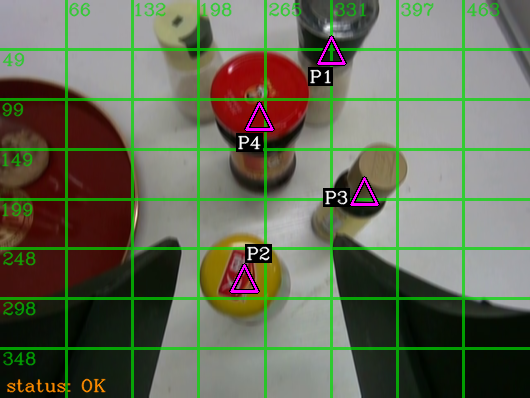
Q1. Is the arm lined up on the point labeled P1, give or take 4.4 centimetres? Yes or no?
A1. No.

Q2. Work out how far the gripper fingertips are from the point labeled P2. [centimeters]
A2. Roughly 1.6 centimetres.

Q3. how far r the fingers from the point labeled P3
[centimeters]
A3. Roughly 7.6 centimetres.

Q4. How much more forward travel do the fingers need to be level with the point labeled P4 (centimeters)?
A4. Roughly 9.6 centimetres.

